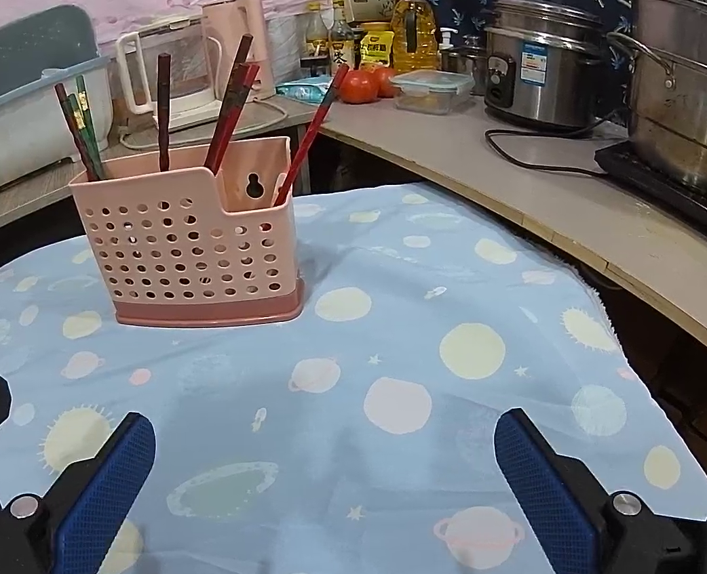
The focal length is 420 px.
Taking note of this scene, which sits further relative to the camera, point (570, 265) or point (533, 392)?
point (570, 265)

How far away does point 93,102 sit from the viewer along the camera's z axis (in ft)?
1.926

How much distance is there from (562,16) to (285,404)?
77.3 cm

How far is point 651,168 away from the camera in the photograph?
0.487m

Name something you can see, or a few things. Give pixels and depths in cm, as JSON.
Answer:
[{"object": "rice cooker", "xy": [545, 62], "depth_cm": 63.1}]

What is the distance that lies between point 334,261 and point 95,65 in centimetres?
57.5

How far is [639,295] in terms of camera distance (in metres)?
0.355

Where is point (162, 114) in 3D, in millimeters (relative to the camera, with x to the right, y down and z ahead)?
(-131, -122, 254)

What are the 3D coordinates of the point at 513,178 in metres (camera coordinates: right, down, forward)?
(0.221, -0.149, 0.537)

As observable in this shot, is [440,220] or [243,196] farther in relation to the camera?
[440,220]

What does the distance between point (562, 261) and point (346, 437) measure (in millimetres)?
332

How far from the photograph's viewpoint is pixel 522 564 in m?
0.188

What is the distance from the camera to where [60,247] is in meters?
0.499

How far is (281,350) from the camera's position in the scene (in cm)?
33.4

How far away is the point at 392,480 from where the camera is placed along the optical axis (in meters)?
0.240

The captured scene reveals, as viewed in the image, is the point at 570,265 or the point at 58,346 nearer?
the point at 58,346

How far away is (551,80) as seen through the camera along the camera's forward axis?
649mm

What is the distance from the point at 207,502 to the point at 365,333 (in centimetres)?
18.4
